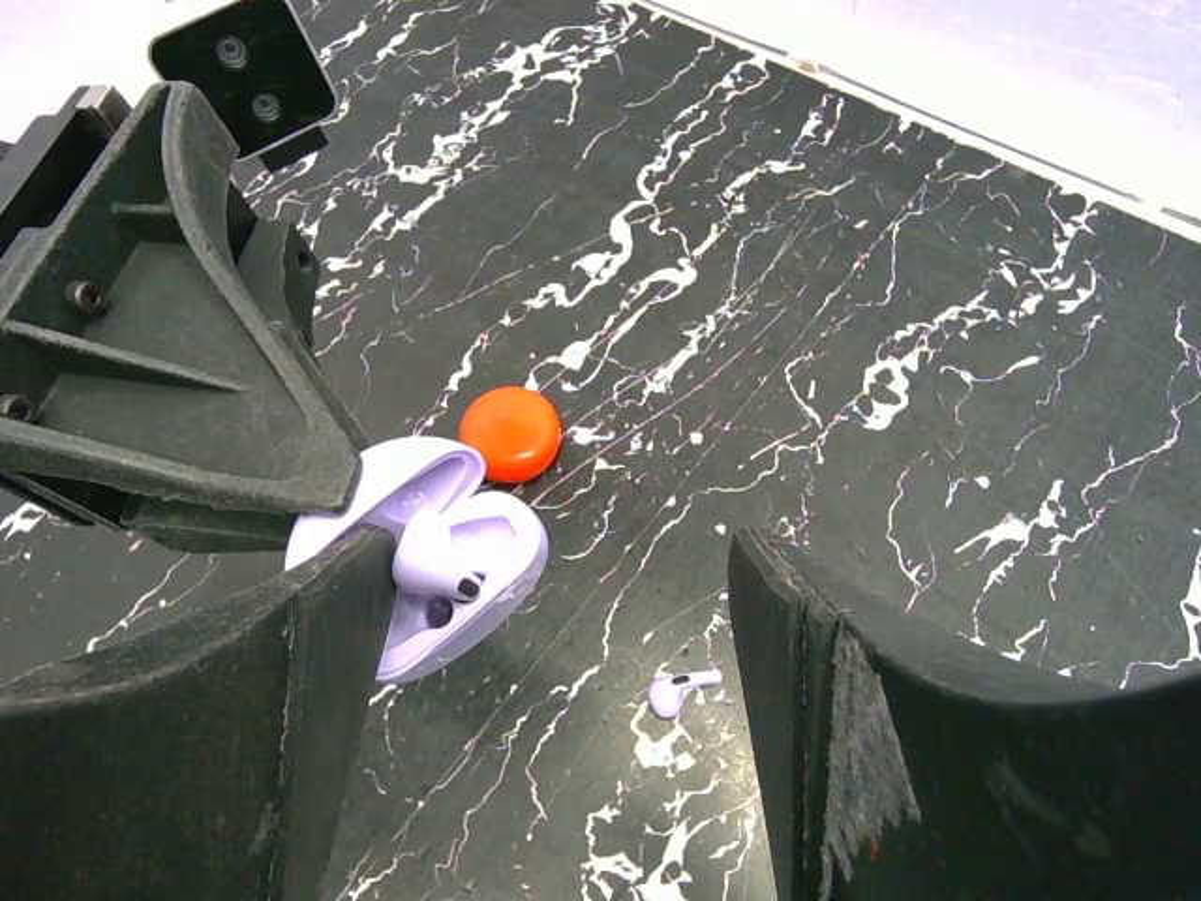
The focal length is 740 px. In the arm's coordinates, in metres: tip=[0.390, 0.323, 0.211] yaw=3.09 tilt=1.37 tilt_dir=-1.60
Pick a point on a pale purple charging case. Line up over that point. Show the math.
Pale purple charging case: pixel (479, 564)
Where the gripper would land: (622, 702)
Error right in the picture ≈ -0.018 m
Error up in the picture ≈ -0.002 m
Picture right, in the arm's axes = (cos(yaw), sin(yaw)) = (cos(3.09), sin(3.09)) = (-0.999, 0.052)
Picture up, in the arm's axes = (-sin(yaw), cos(yaw)) = (-0.052, -0.999)
Move = error right × picture right + error up × picture up = -0.018 × (-0.999, 0.052) + (-0.002) × (-0.052, -0.999) = (0.018, 0.001) m
Target = tip + move = (0.390, 0.323) + (0.018, 0.001) = (0.408, 0.324) m
Distance to move = √(0.018² + 0.001²) = 0.018 m
Already lined up (within 0.02 m)? 0.018 < 0.02, so yes
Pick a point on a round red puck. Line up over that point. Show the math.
Round red puck: pixel (511, 432)
Where the gripper would land: (622, 702)
Error right in the picture ≈ -0.047 m
Error up in the picture ≈ 0.121 m
Picture right, in the arm's axes = (cos(yaw), sin(yaw)) = (cos(3.09), sin(3.09)) = (-0.999, 0.052)
Picture up, in the arm's axes = (-sin(yaw), cos(yaw)) = (-0.052, -0.999)
Move = error right × picture right + error up × picture up = -0.047 × (-0.999, 0.052) + 0.121 × (-0.052, -0.999) = (0.041, -0.123) m
Target = tip + move = (0.390, 0.323) + (0.041, -0.123) = (0.431, 0.200) m
Distance to move = √(0.041² + (-0.123)²) = 0.130 m
Already lined up (within 0.02 m)? 0.130 ≥ 0.02, so no
